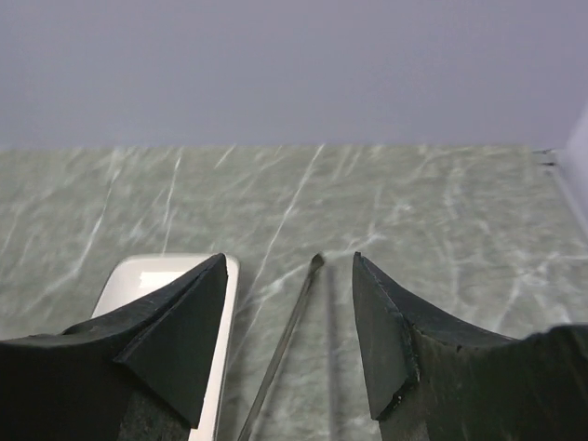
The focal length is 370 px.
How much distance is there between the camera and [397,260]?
1.444 feet

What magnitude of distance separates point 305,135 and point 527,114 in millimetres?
337

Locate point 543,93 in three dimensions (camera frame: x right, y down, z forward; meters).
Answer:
(0.356, -0.181, 0.508)

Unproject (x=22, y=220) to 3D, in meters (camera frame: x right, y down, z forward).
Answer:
(-0.403, -0.001, 0.544)

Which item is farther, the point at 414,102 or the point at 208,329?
the point at 414,102

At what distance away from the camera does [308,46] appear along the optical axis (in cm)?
50.0

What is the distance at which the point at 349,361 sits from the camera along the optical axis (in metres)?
0.364

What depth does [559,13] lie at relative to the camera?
17.08 inches

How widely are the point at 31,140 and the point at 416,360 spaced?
2.633 feet

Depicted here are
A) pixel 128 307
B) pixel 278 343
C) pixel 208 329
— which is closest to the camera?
pixel 128 307

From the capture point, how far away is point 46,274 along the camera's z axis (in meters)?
0.470

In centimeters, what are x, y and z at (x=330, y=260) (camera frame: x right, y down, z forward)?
(4.5, 5.0, 44.8)

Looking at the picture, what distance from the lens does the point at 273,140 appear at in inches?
24.22

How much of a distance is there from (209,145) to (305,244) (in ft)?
0.905

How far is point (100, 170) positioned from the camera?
60.8cm

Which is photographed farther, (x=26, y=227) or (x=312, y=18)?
(x=26, y=227)

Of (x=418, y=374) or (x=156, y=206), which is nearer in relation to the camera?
(x=418, y=374)

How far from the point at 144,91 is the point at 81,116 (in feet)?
0.447

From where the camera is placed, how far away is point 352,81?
1.736 feet

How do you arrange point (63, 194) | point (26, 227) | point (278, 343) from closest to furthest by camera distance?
point (278, 343)
point (26, 227)
point (63, 194)

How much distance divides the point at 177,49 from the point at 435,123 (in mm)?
401

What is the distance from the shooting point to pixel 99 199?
55.9 cm

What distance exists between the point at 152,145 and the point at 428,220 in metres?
0.476
